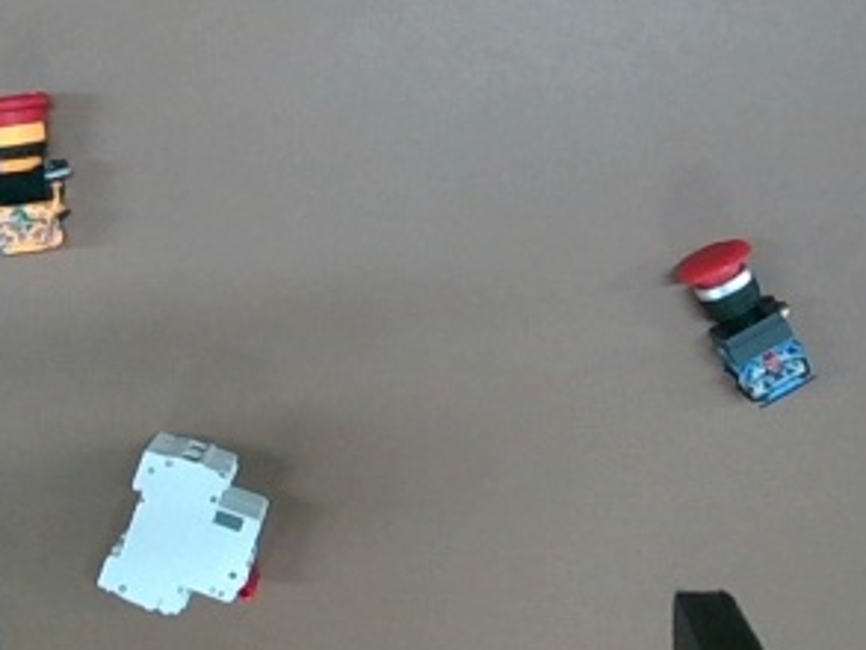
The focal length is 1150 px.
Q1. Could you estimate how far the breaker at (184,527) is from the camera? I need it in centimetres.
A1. about 55.5 cm

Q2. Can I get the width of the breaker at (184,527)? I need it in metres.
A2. about 0.065 m

